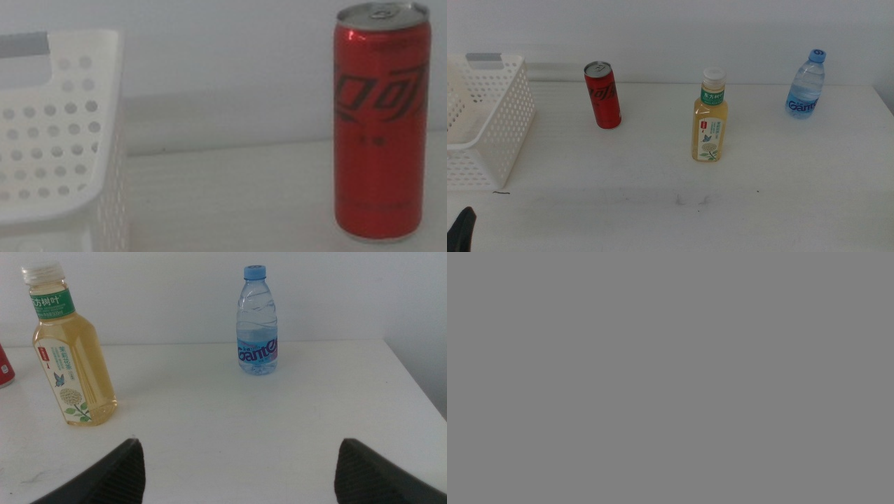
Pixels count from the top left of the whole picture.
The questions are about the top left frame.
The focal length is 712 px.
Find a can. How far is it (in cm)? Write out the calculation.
Location: (381, 122)
Endpoints: (382, 3), (382, 238)
Apparent span = 238 − 3 = 235 px
True span ≈ 14.8 cm
Depth = focal length × true span / apparent span = 712 × 14.8 / 235 = 44.8 cm
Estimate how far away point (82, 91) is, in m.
0.504
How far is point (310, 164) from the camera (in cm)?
60.5
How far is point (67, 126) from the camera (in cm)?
51.7
